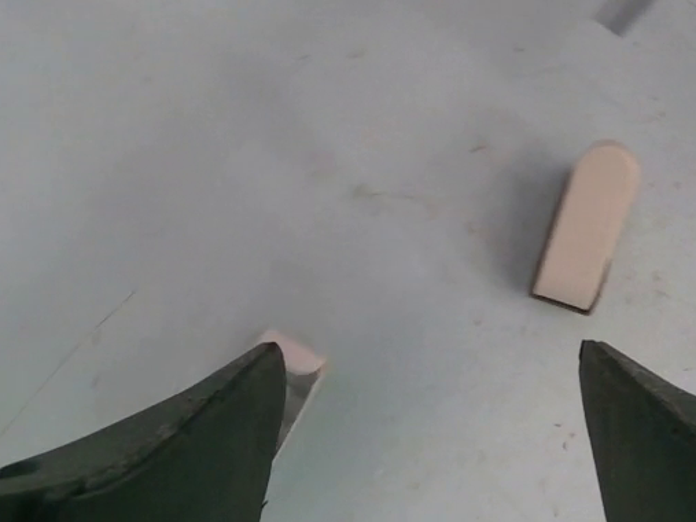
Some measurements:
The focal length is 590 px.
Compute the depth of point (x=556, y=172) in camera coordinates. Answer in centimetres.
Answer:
25.4 centimeters
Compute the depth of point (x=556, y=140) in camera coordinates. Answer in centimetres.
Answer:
25.7 centimeters
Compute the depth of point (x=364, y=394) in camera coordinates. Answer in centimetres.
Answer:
25.1 centimeters
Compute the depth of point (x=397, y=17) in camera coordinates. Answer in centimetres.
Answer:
29.0 centimeters
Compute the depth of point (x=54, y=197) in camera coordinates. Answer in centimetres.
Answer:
30.9 centimeters
